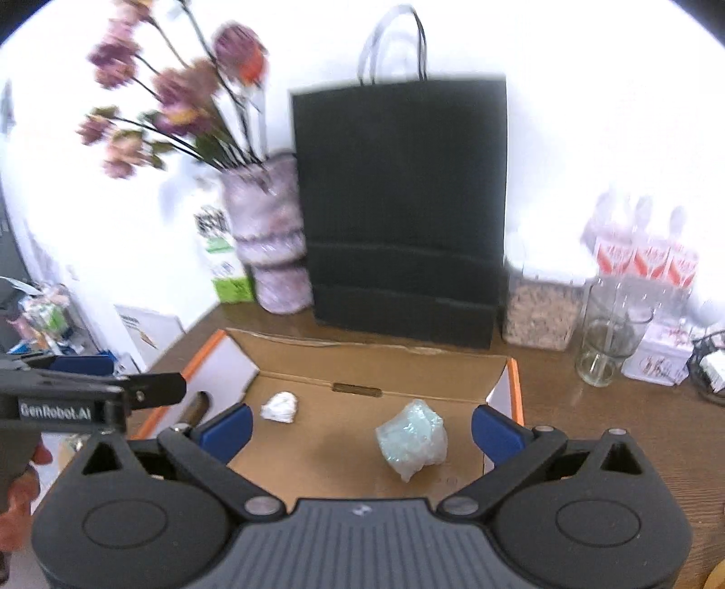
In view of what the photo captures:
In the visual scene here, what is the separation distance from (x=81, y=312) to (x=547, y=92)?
6.393 ft

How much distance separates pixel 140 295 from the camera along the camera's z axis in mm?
919

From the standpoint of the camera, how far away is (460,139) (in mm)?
291

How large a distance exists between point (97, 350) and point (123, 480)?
6.273 feet

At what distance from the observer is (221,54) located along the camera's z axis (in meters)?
0.237

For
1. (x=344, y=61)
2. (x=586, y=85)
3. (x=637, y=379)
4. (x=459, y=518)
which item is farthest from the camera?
(x=344, y=61)

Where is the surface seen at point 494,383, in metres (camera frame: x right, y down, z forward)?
(0.135, 0.058, 0.329)

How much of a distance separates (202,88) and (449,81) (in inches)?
10.29

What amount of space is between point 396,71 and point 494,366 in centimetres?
39.2

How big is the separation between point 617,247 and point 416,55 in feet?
1.179

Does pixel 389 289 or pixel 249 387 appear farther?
pixel 389 289

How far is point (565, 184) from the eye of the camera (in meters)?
0.362

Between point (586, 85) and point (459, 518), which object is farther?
point (586, 85)

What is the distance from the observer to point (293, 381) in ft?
1.332

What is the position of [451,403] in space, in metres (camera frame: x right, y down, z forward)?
(0.096, 0.083, 0.354)

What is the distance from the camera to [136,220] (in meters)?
0.719

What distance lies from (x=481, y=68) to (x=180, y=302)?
88.7 cm

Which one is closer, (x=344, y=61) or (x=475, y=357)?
(x=475, y=357)

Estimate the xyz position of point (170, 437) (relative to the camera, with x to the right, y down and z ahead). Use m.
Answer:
(-0.053, 0.030, 0.077)

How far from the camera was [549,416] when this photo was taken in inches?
12.64

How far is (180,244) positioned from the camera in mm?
705

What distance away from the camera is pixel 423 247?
0.385 metres

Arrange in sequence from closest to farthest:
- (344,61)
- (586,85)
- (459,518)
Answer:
(459,518), (586,85), (344,61)
